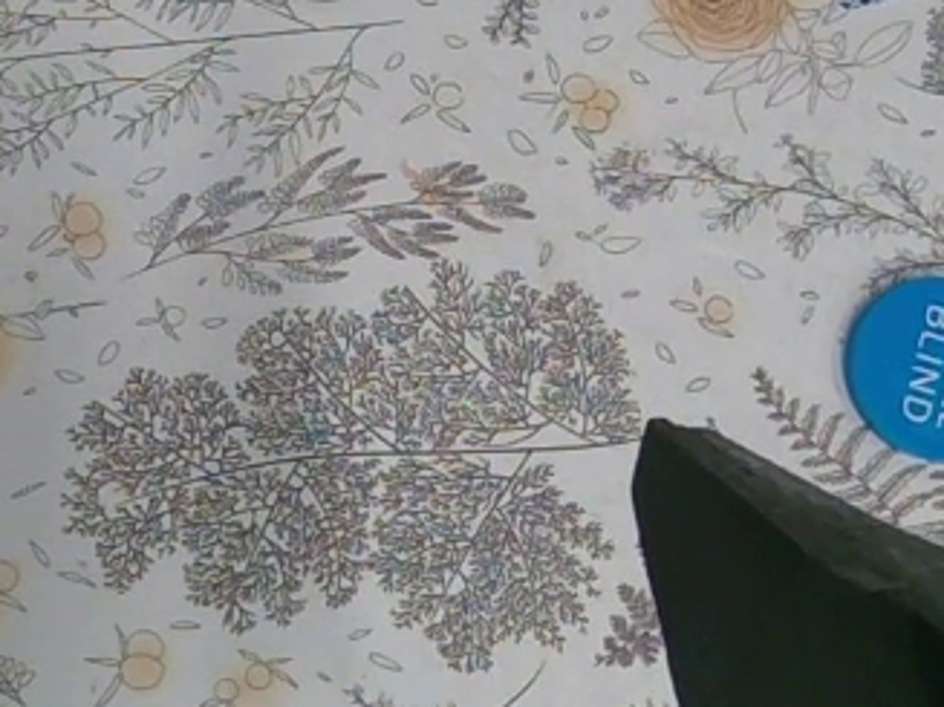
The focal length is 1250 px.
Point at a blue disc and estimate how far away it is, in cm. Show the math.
Location: (942, 370)
Opposite edges: (941, 278), (941, 460)
Span in pixels = 460 - 278 = 182 px
True span ≈ 4.9 cm
Distance = focal length * true span / span in pixels = 1250 * 4.9 / 182 = 33.7 cm
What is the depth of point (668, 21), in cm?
35.1
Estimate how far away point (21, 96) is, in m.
0.345
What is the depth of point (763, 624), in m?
0.110
